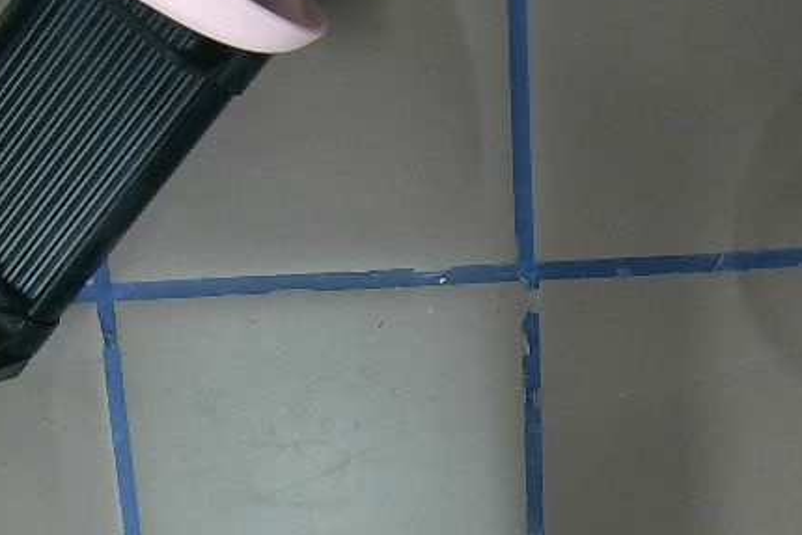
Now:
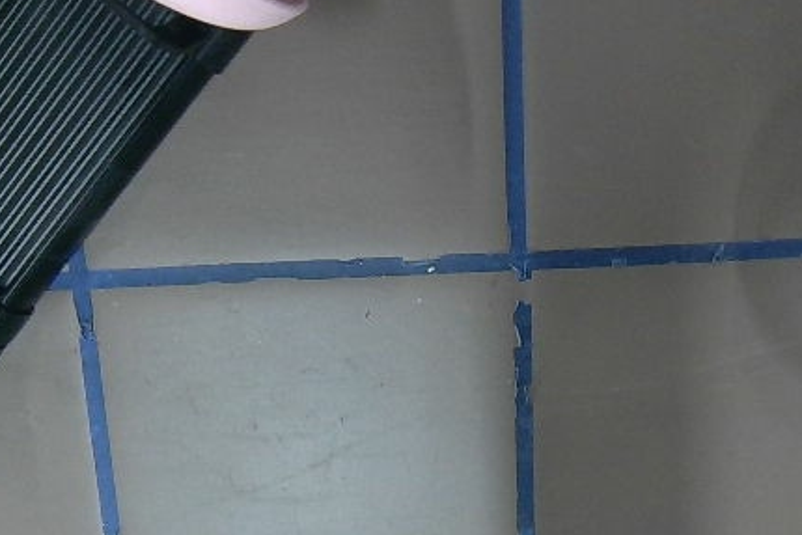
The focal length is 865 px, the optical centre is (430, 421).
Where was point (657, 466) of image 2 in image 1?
[662, 470]
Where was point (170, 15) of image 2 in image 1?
[194, 39]
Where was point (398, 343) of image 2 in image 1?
[410, 352]
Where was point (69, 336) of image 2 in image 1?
[94, 347]
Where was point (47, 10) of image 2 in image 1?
[76, 35]
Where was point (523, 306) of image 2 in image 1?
[531, 315]
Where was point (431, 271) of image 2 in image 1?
[442, 282]
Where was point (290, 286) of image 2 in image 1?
[306, 297]
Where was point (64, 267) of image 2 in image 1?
[88, 280]
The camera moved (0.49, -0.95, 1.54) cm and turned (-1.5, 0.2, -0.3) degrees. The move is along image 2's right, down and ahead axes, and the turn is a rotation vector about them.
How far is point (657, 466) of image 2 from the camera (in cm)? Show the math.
Same point in image 1: (662, 470)
Lens distortion: small
With the camera's turn undone = (662, 470) rotated by (1.5, -0.2, 0.3) degrees = (658, 448)
Parallax in y = 448 - 466 = -18 px
Pixels from centre = 448 - 421 = 27 px
Depth = (focal length · move down - pixels from centre · move ahead) / parallax = (865 · (-0.95) - 27 · 1.54) / (-18) = (-821.75 - 41.58) / (-18) = -863.33 / (-18) = 48.0 cm
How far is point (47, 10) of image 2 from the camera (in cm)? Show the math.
Same point in image 1: (76, 35)
Lens distortion: small
With the camera's turn undone = (76, 35) rotated by (1.5, -0.2, 0.3) degrees = (70, 5)
Parallax in x = 70 - 47 = 23 px
Pixels from centre = 70 - 430 = -360 px
Depth = (focal length · move right - pixels from centre · move ahead) / parallax = (865 · 0.49 - (-360) · 1.54) / 23 = (423.85 - (-554.4)) / 23 = 978.25 / 23 = 42.5 cm
